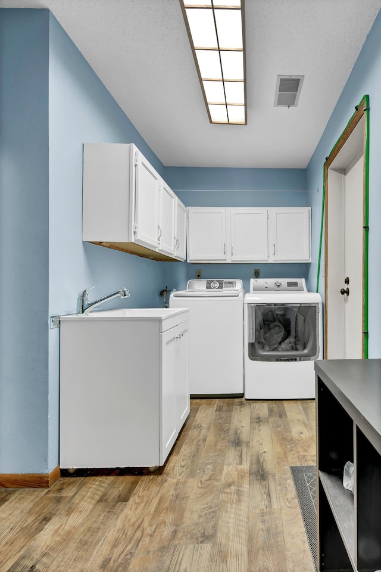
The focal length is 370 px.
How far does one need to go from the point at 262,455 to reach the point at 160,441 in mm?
634

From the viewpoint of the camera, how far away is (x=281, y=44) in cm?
215

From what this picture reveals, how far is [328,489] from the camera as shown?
1073 millimetres

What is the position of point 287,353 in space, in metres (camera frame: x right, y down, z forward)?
(0.86, 0.60, 3.34)

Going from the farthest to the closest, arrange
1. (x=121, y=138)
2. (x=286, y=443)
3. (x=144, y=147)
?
(x=144, y=147)
(x=121, y=138)
(x=286, y=443)

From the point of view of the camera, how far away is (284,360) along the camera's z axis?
11.0ft

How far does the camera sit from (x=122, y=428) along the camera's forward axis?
77.6 inches

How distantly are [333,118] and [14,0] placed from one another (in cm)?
227

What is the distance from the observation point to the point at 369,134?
81.5 inches

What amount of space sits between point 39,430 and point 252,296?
6.92ft

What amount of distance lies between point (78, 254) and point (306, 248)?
104 inches

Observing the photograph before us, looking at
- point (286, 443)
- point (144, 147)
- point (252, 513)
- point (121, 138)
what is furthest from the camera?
point (144, 147)

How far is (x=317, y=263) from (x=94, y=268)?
2.29m

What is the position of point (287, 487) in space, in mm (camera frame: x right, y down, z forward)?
(469, 971, 1803)

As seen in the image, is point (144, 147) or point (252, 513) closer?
point (252, 513)

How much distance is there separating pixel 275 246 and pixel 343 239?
0.96 metres

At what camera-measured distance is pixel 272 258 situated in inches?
160

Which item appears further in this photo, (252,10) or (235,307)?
(235,307)

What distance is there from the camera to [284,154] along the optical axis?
3.90 meters

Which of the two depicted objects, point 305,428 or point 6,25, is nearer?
point 6,25

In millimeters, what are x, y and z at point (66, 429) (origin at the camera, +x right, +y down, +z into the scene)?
(-648, 748, 1953)

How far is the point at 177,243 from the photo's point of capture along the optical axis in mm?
3668

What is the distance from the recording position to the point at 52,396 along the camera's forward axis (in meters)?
1.90
